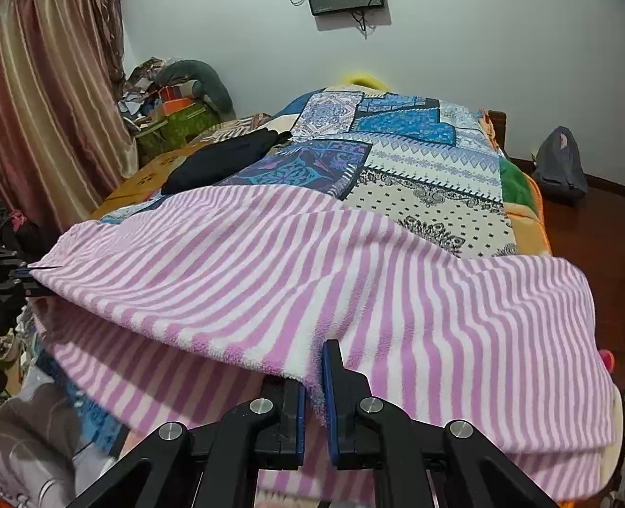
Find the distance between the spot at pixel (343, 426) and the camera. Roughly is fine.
The camera is 0.07 meters from the spot at pixel (343, 426).
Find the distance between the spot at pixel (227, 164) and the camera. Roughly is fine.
The camera is 0.57 meters from the spot at pixel (227, 164).
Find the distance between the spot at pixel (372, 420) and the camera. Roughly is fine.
The camera is 0.07 meters from the spot at pixel (372, 420).
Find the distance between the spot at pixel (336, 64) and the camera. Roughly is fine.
The camera is 1.46 meters from the spot at pixel (336, 64).
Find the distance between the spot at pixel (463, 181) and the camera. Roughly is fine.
The camera is 0.42 meters from the spot at pixel (463, 181).
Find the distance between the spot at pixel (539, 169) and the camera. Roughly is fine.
The camera is 1.19 meters from the spot at pixel (539, 169).
